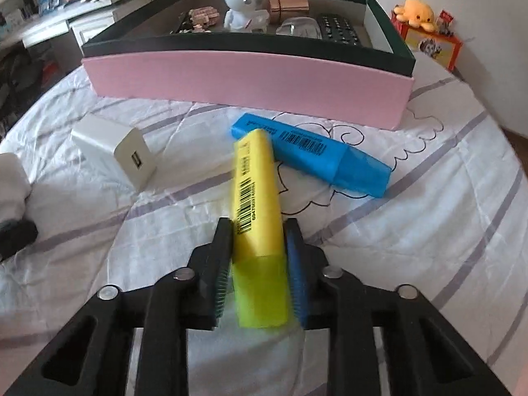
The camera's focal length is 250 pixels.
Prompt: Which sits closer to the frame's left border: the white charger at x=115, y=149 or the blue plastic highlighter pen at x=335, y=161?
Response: the white charger

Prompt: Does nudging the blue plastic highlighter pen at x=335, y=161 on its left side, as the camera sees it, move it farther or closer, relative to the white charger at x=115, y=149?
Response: farther

